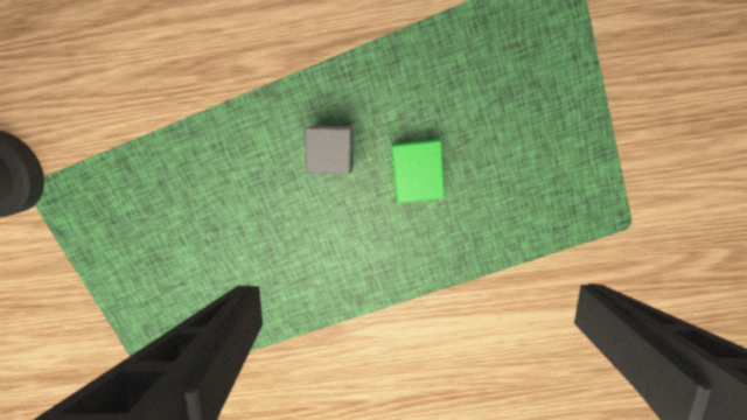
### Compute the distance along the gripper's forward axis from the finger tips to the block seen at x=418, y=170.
25.3 cm

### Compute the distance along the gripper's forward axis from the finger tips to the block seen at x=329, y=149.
24.0 cm

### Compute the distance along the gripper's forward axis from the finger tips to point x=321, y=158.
24.0 cm

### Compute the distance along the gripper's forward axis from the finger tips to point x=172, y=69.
28.8 cm

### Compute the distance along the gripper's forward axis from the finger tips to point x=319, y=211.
28.1 cm

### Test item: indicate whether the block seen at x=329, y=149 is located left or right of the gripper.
left

